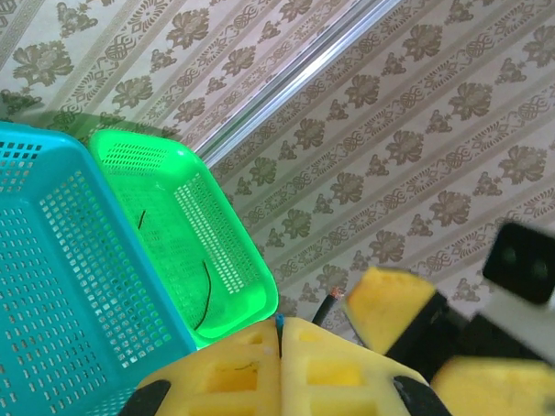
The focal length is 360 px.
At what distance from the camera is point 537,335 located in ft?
0.61

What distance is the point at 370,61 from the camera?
0.70 metres

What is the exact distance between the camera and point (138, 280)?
0.44m

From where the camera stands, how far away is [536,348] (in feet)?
0.60

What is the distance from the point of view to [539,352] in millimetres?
181

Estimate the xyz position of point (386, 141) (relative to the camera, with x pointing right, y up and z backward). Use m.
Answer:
(0.212, 0.129, -0.694)

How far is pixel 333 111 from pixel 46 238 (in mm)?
553

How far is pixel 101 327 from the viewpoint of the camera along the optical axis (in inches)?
17.52

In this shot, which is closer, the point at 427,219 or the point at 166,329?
the point at 166,329

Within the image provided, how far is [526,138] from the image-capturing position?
0.60 meters

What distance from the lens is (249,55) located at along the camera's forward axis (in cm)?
63.5

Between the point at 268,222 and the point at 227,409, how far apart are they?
0.75m

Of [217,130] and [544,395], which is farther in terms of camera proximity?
[217,130]

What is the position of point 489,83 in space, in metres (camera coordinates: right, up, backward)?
(0.369, 0.216, -0.619)

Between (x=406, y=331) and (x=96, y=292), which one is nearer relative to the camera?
(x=406, y=331)

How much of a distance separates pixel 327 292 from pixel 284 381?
28.20 inches

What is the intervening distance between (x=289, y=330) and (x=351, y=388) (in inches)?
0.95
